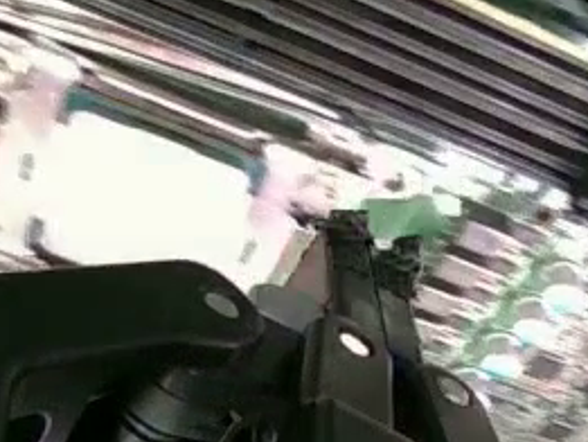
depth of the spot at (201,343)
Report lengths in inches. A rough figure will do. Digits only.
4
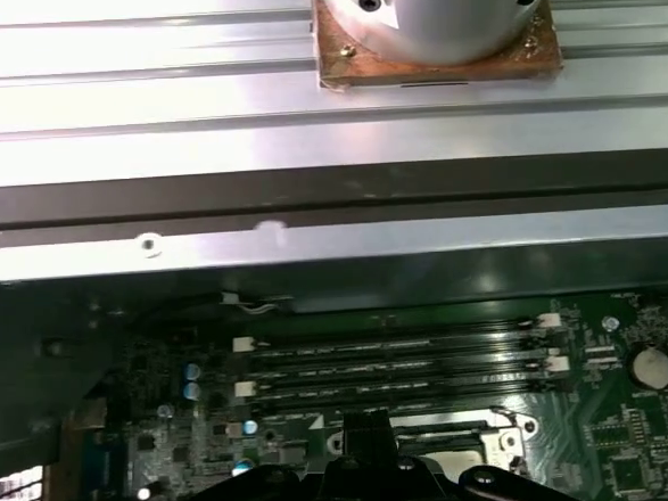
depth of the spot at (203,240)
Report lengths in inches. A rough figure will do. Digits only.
3
